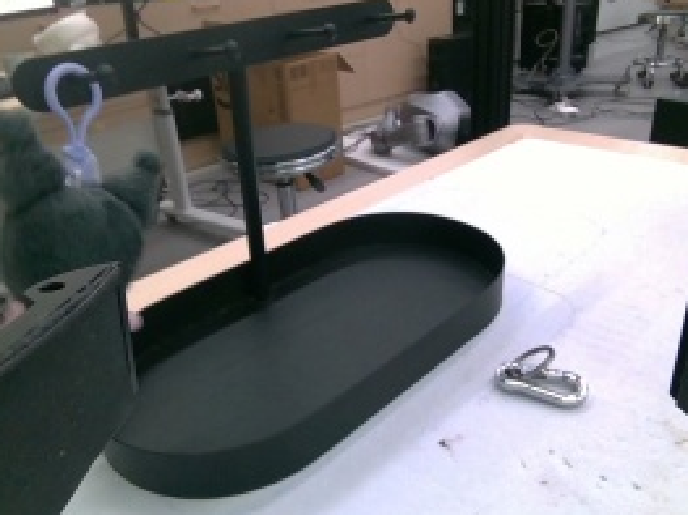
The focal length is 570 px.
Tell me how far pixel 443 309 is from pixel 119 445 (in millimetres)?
223

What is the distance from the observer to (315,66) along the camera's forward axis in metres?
2.203

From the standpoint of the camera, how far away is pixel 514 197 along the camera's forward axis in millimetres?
561

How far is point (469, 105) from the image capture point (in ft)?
7.727

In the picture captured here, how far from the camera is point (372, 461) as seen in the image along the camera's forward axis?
28.1cm

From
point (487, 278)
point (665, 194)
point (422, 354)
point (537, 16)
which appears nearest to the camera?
point (422, 354)

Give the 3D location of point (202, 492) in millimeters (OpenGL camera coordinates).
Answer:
(-66, -110, -266)

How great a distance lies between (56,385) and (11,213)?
0.226 m

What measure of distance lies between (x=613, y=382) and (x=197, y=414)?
0.769 feet

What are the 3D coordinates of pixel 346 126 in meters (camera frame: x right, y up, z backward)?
(0.014, 0.708, -3.074)

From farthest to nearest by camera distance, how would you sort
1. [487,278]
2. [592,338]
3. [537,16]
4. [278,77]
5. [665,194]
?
[537,16] > [278,77] > [665,194] > [487,278] > [592,338]

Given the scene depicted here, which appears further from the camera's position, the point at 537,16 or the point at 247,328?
the point at 537,16

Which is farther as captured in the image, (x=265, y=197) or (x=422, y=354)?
(x=265, y=197)

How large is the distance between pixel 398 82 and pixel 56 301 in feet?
10.978

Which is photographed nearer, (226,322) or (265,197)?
(226,322)

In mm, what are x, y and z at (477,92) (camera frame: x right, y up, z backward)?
(511, 632, -2170)

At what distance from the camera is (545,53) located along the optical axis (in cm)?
370.0

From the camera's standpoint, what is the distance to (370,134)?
2.735 metres

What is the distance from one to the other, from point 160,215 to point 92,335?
2275 mm

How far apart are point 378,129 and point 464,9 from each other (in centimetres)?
133.5

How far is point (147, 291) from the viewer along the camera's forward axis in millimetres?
474

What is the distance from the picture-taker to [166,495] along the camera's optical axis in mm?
270

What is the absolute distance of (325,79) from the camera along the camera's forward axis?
225.8cm
